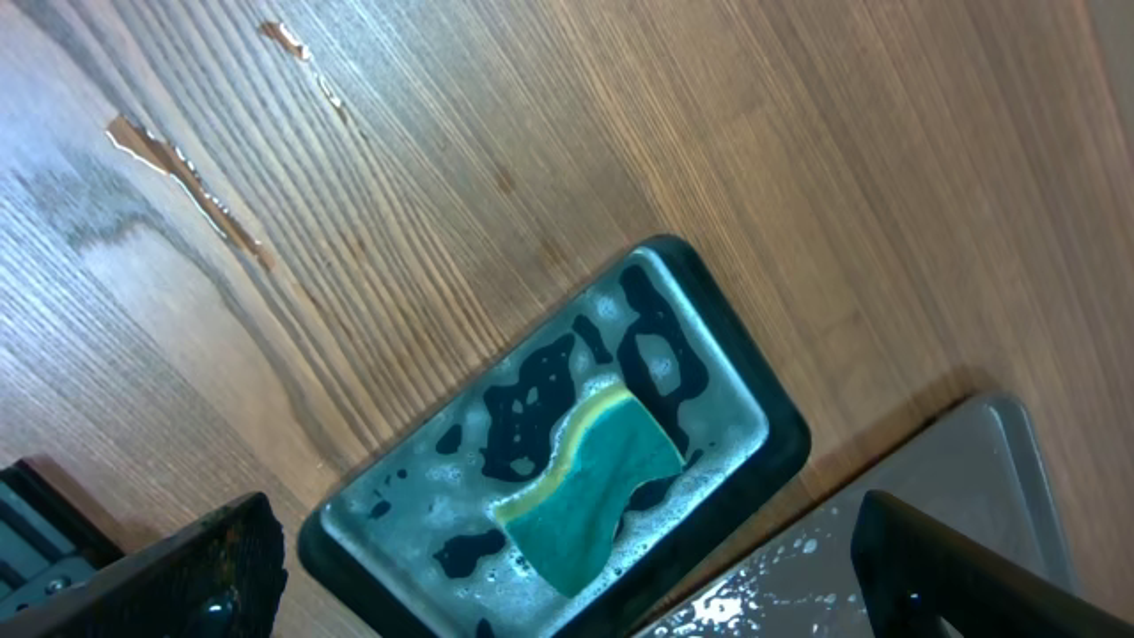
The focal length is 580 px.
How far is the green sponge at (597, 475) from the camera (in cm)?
36.7
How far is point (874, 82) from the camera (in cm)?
39.1
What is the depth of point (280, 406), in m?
0.317
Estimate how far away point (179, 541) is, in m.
0.075
